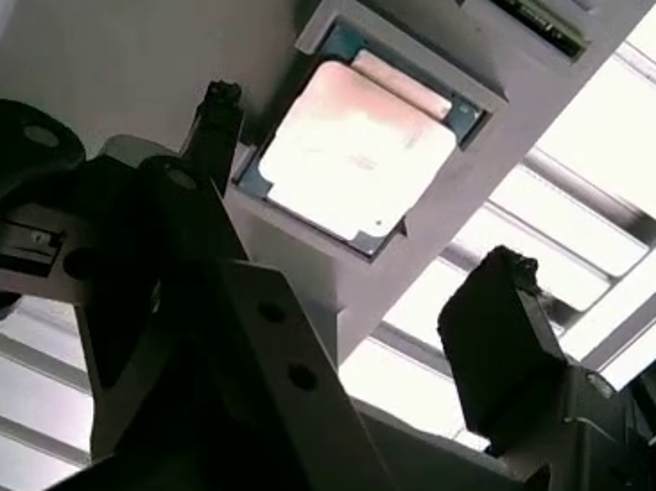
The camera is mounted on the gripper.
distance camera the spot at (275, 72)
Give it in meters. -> 0.19
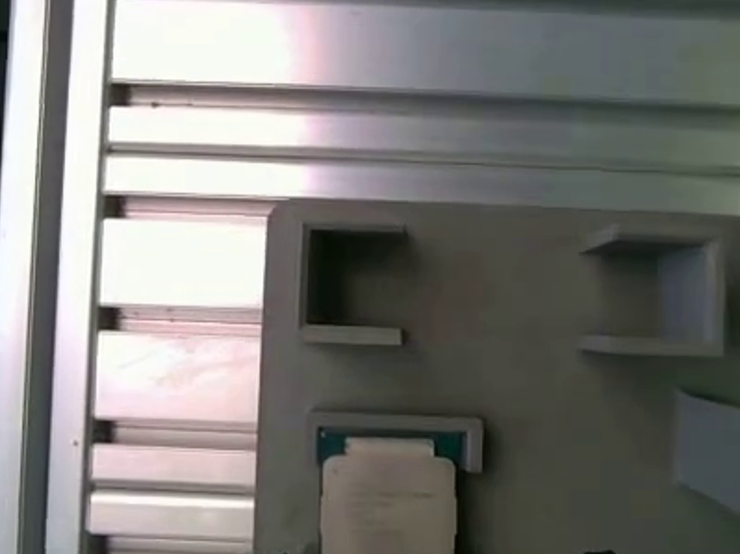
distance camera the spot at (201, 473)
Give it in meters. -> 0.26
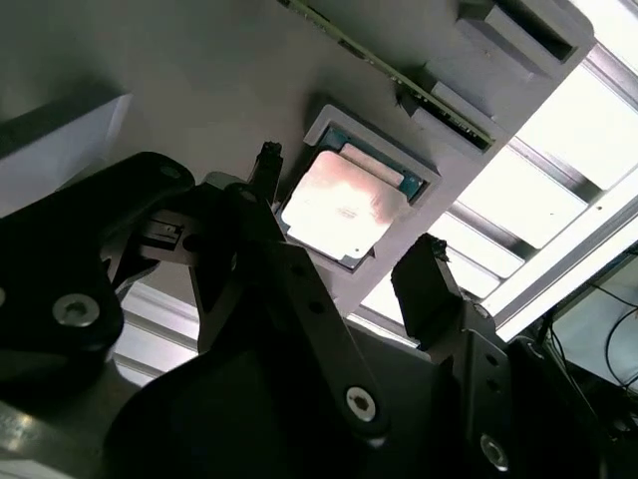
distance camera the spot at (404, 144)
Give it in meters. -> 0.17
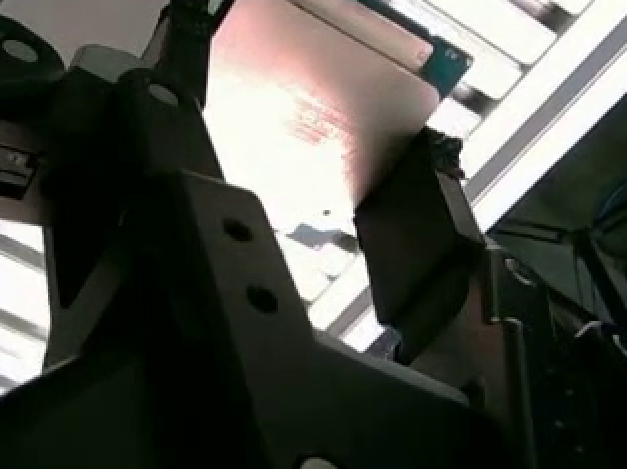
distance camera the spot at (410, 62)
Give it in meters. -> 0.14
